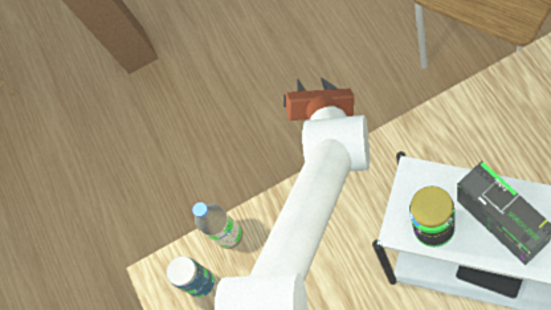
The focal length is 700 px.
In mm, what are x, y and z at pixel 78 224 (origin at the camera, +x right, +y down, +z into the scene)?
(-753, 275, 2825)

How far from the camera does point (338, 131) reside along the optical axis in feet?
3.729

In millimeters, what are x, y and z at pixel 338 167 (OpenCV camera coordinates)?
(98, 20, 1092)

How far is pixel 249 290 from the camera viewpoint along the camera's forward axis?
2.879ft

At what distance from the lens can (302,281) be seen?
3.019 ft

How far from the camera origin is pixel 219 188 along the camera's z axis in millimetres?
2736

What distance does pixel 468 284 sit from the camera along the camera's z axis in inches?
58.51

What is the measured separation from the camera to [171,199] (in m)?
2.768

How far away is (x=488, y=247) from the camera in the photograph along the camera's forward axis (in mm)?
1215

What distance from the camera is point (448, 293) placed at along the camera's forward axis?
150.0 centimetres

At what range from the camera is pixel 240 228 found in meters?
1.672

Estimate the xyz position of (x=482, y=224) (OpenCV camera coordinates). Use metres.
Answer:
(0.375, 0.125, 1.226)

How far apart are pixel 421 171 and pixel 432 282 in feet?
1.095

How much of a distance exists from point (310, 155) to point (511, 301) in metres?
0.643
